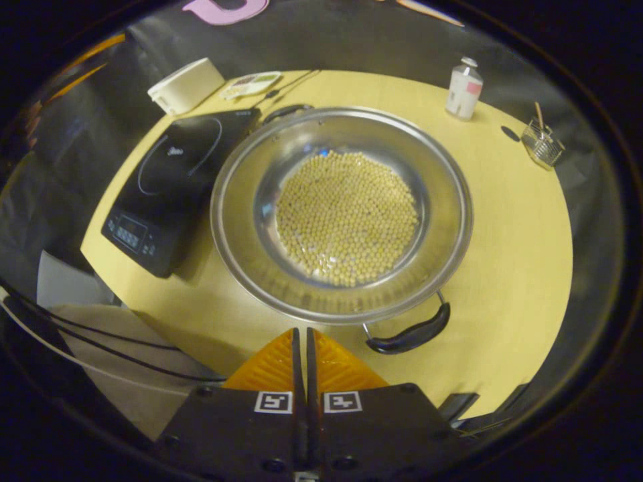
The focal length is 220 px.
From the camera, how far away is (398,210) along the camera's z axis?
269mm

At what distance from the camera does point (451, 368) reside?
0.603ft

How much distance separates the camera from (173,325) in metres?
0.26

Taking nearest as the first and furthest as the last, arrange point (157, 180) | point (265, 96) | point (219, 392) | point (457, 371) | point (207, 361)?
point (219, 392) → point (457, 371) → point (207, 361) → point (157, 180) → point (265, 96)

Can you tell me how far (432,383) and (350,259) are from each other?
214mm

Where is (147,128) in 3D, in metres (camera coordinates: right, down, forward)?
(-0.549, -0.430, 0.429)

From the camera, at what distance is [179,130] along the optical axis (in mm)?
294

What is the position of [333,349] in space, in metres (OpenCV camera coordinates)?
(0.009, 0.071, 0.110)

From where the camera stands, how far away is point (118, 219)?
0.26m

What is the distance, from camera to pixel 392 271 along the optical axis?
0.24 meters

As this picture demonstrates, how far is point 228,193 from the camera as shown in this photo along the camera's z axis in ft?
0.69

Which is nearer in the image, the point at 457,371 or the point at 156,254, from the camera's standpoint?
the point at 457,371

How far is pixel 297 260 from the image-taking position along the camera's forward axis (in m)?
0.26

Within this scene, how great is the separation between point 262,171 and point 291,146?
56 millimetres

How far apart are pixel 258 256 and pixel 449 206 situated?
226 mm

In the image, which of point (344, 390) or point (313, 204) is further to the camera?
point (313, 204)

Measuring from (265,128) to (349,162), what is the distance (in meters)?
0.13
